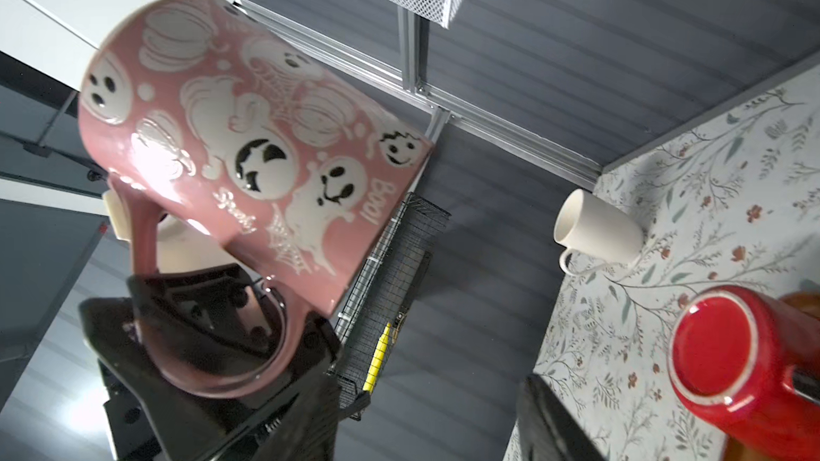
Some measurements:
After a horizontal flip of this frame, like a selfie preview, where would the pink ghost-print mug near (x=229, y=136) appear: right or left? Right.
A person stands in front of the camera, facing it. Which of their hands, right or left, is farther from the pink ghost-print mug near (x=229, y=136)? Left.
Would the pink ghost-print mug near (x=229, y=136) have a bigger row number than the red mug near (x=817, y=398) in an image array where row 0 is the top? No.
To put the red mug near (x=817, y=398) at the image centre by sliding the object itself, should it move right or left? Left.
